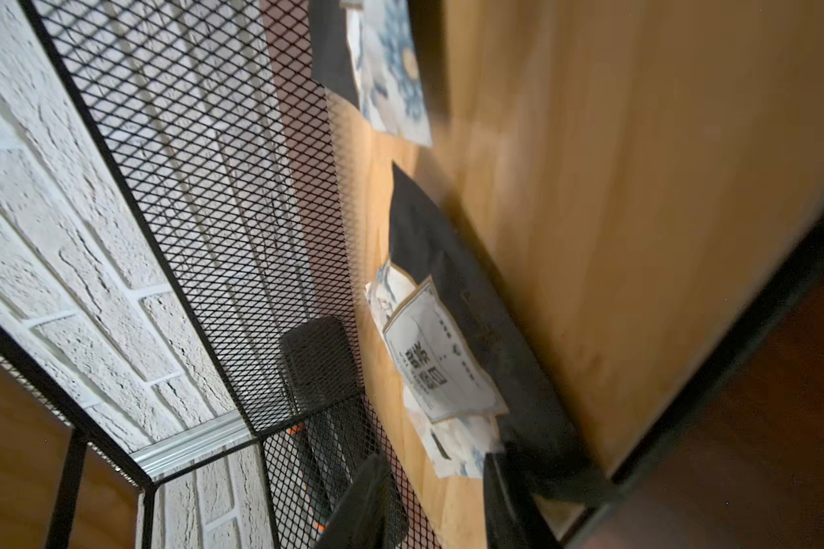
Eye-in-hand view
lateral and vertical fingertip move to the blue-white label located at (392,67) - left: 0.4in and up: 3.8in
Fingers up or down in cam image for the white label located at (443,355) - up
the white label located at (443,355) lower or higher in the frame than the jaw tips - higher
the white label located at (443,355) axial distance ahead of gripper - 0.5in
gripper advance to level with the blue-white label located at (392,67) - 0.5in
